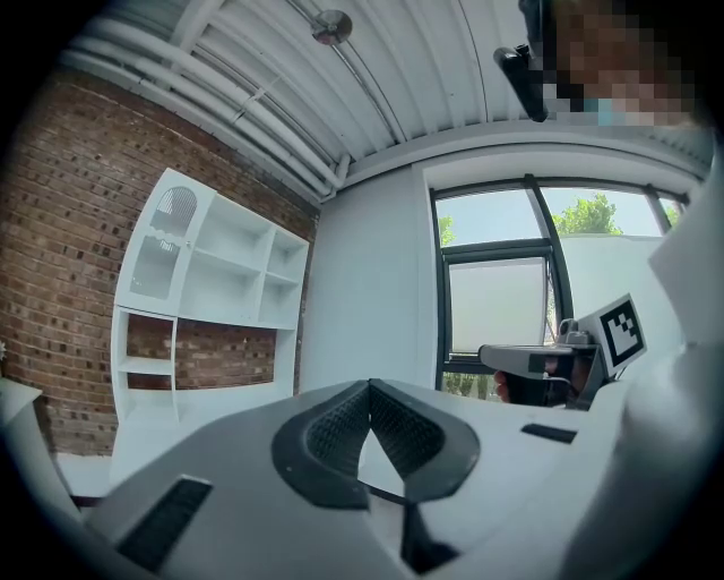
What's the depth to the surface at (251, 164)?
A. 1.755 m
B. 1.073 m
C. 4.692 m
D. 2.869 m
B
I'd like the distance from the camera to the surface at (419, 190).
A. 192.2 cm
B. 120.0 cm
B
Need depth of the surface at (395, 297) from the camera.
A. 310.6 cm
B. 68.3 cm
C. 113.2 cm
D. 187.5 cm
C
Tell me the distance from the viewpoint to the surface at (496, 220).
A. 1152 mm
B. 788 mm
A
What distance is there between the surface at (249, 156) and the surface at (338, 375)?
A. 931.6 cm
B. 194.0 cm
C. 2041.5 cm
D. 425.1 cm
B
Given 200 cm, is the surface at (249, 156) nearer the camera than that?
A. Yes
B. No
A
